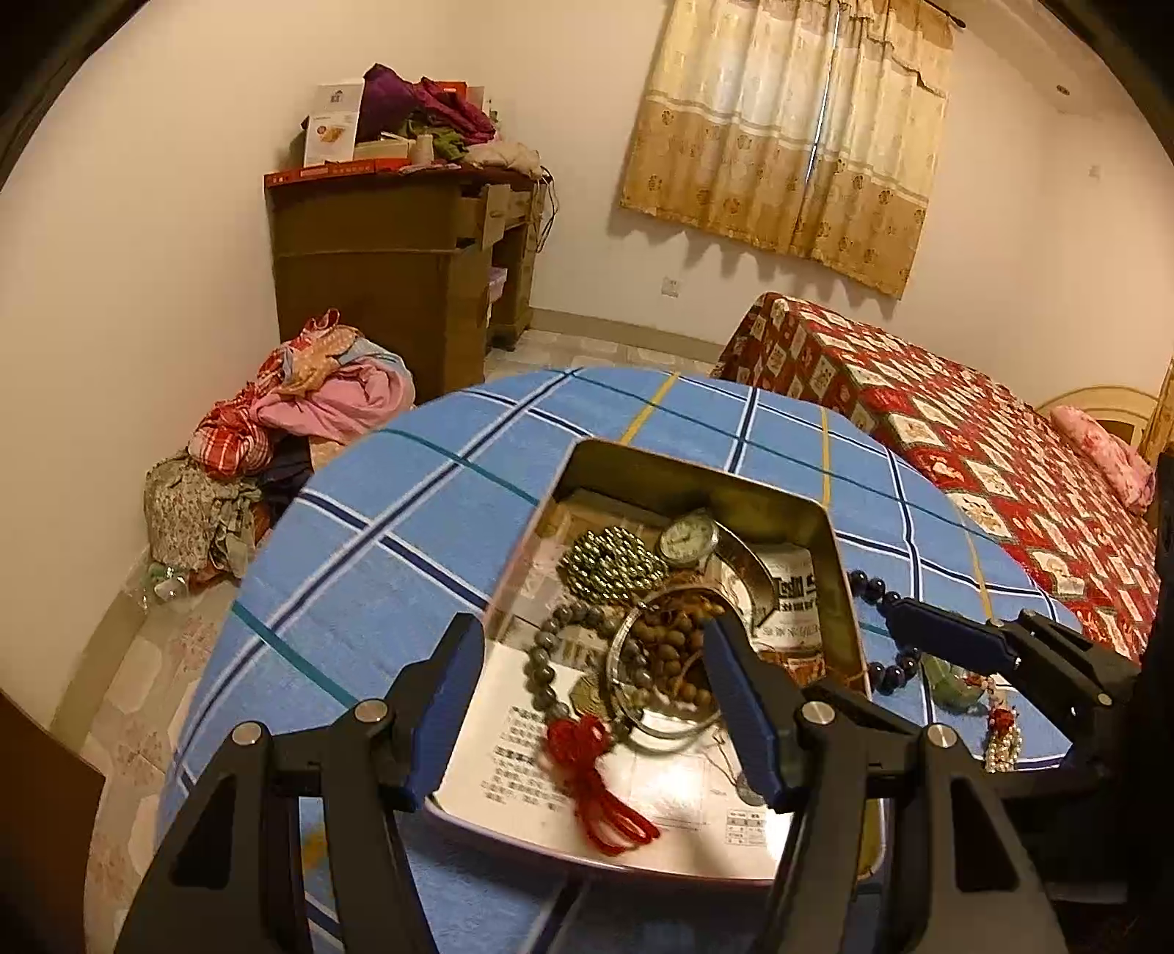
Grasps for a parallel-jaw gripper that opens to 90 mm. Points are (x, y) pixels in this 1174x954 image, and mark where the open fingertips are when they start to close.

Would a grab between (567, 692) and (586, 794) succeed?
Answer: No

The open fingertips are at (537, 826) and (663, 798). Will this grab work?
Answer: No

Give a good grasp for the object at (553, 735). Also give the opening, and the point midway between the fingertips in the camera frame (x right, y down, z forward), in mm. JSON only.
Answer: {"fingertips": [[486, 760], [656, 719]], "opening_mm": 68, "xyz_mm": [-6, 87, 151]}

